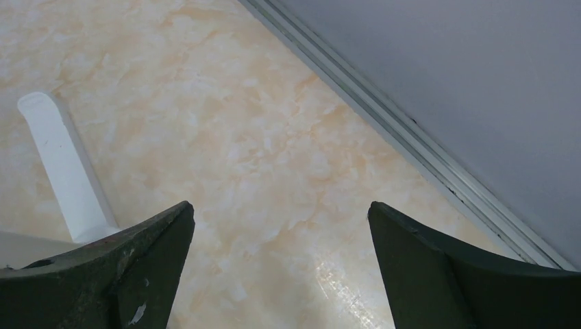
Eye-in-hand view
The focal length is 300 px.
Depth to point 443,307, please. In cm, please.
8.1 cm, roughly.
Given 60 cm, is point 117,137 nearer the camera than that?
Yes
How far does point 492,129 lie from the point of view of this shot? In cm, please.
Approximately 29.1 cm.
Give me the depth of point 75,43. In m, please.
About 0.340 m from the camera.
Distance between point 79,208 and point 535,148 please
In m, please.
~0.407 m
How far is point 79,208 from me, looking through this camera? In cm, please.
It's roughly 24.9 cm from the lens.
